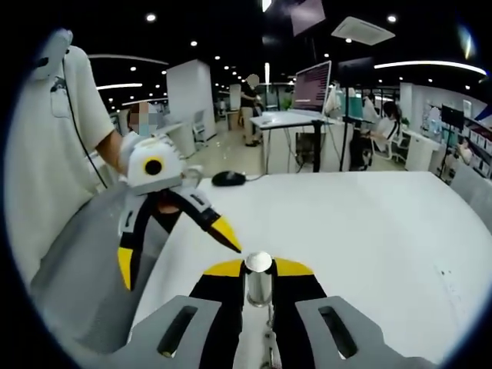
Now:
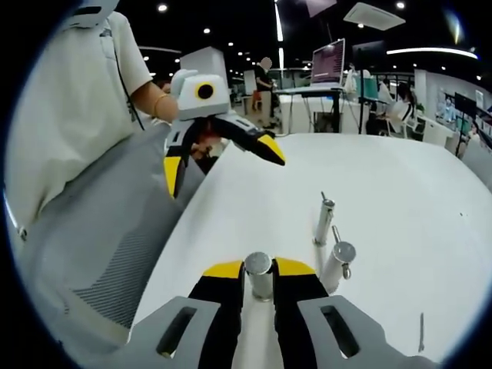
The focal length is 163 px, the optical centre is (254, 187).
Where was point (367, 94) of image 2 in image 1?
[352, 113]
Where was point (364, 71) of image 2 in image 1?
[350, 89]
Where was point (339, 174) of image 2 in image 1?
[307, 240]
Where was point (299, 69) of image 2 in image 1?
[284, 84]
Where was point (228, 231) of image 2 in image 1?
hidden
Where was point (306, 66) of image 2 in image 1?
[291, 81]
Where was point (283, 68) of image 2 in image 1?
[268, 83]
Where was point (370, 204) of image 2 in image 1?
[334, 283]
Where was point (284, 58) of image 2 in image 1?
[270, 73]
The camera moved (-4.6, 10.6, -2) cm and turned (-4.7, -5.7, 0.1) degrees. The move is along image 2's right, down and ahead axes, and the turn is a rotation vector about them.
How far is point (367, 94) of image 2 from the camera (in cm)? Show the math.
Same point in image 1: (352, 113)
Lens distortion: too large to triangulate
Depth by eye ~ 126.2 cm
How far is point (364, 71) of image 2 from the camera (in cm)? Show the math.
Same point in image 1: (350, 89)
Lens distortion: too large to triangulate
Depth by eye ~ 116.4 cm
